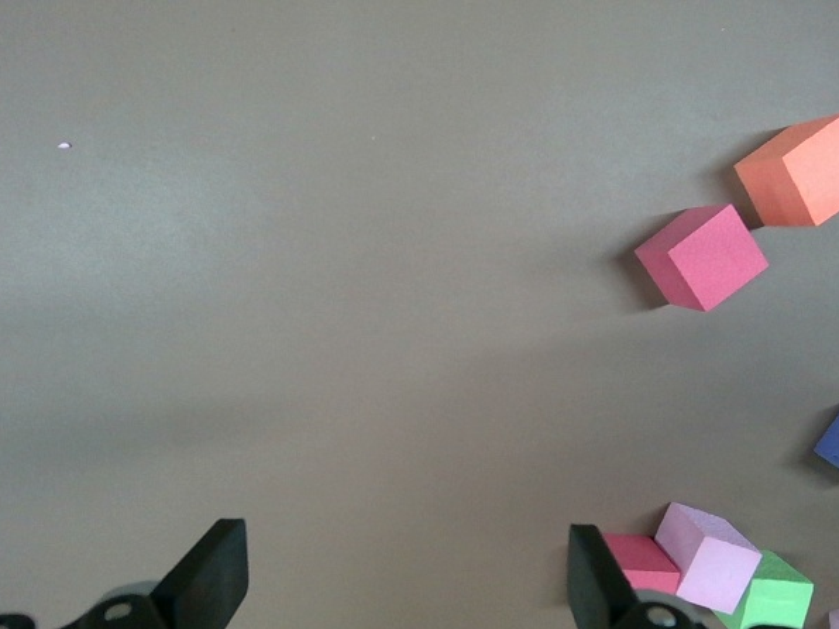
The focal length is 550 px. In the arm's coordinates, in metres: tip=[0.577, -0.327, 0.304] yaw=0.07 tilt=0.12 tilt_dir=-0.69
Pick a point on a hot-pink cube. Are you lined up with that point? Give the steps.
Hot-pink cube: pixel (702, 257)
Where the gripper would land: (399, 356)
Offset right in the image ≈ 0.233 m
Offset up in the image ≈ 0.079 m
Image right, in the arm's axes = (cos(yaw), sin(yaw)) = (cos(0.07), sin(0.07)) = (0.998, 0.070)
Image up, in the arm's axes = (-sin(yaw), cos(yaw)) = (-0.070, 0.998)
Move = offset right × image right + offset up × image up = 0.233 × (0.998, 0.070) + 0.079 × (-0.070, 0.998) = (0.227, 0.095) m
Target = tip + move = (0.577, -0.327) + (0.227, 0.095) = (0.804, -0.232) m
Distance to move = √(0.227² + 0.095²) = 0.246 m
Lined up (within 0.02 m)? 0.246 ≥ 0.02, so no
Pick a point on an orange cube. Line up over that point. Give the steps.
Orange cube: pixel (812, 169)
Where the gripper would land: (399, 356)
Offset right in the image ≈ 0.315 m
Offset up in the image ≈ 0.142 m
Image right, in the arm's axes = (cos(yaw), sin(yaw)) = (cos(0.07), sin(0.07)) = (0.998, 0.070)
Image up, in the arm's axes = (-sin(yaw), cos(yaw)) = (-0.070, 0.998)
Move = offset right × image right + offset up × image up = 0.315 × (0.998, 0.070) + 0.142 × (-0.070, 0.998) = (0.304, 0.164) m
Target = tip + move = (0.577, -0.327) + (0.304, 0.164) = (0.881, -0.163) m
Distance to move = √(0.304² + 0.164²) = 0.345 m
Lined up before moving (within 0.02 m)? 0.345 ≥ 0.02, so no
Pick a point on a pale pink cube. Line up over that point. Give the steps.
Pale pink cube: pixel (715, 560)
Where the gripper would land: (399, 356)
Offset right in the image ≈ 0.265 m
Offset up in the image ≈ -0.180 m
Image right, in the arm's axes = (cos(yaw), sin(yaw)) = (cos(0.07), sin(0.07)) = (0.998, 0.070)
Image up, in the arm's axes = (-sin(yaw), cos(yaw)) = (-0.070, 0.998)
Move = offset right × image right + offset up × image up = 0.265 × (0.998, 0.070) + (-0.180) × (-0.070, 0.998) = (0.277, -0.161) m
Target = tip + move = (0.577, -0.327) + (0.277, -0.161) = (0.854, -0.488) m
Distance to move = √(0.277² + (-0.161)²) = 0.320 m
Lined up before moving (within 0.02 m)? 0.320 ≥ 0.02, so no
